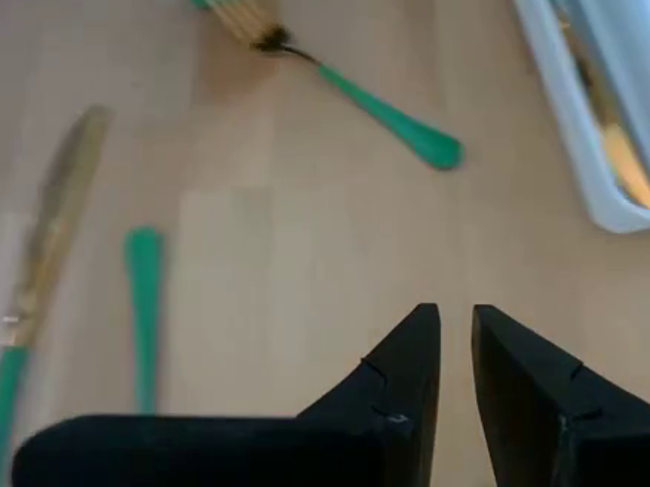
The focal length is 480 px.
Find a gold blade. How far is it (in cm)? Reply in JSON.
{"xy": [63, 193], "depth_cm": 24.3}
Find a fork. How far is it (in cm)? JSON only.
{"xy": [248, 23], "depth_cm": 27.5}
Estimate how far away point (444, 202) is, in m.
0.24
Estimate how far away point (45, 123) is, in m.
0.26
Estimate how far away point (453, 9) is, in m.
0.28
